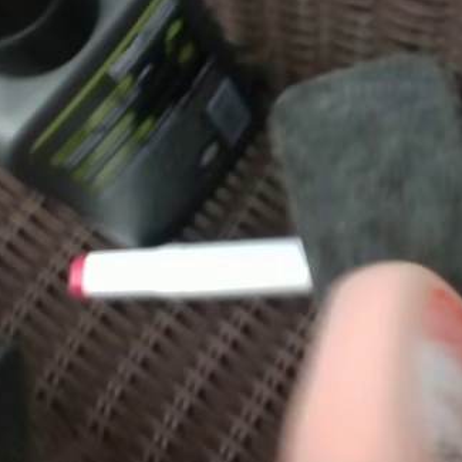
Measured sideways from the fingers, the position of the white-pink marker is 0.5 inches to the left.
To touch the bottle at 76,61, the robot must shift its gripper 2.0 inches to the left, 0.8 inches up and 3.4 inches forward.
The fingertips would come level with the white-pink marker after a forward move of 5.2 inches.
